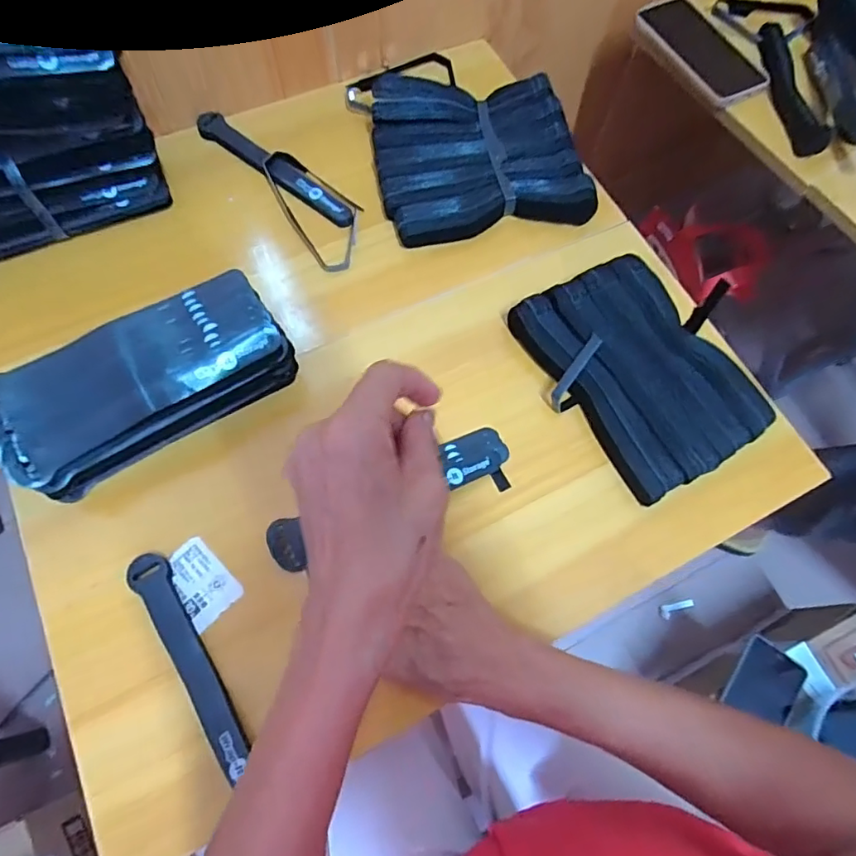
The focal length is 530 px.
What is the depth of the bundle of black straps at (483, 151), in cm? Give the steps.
Opposite edges: (378, 186), (596, 186)
Actual size ≈ 21.6 cm
Size in the image = 596 - 378 = 218 px
Depth = focal length * actual size / size in the image = 530 * 21.6 / 218 = 52.5 cm
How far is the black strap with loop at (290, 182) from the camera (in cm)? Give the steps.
Opposite edges: (207, 112), (349, 268)
Actual size ≈ 20.8 cm
Size in the image = sqrt((349 - 207)^2 + (268 - 112)^2) = 211 px
Depth = focal length * actual size / size in the image = 530 * 20.8 / 211 = 52.2 cm
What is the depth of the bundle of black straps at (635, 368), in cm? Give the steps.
Opposite edges: (572, 278), (716, 468)
Actual size ≈ 20.4 cm
Size in the image = sqrt((716 - 572)^2 + (468 - 278)^2) = 238 px
Depth = focal length * actual size / size in the image = 530 * 20.4 / 238 = 45.4 cm
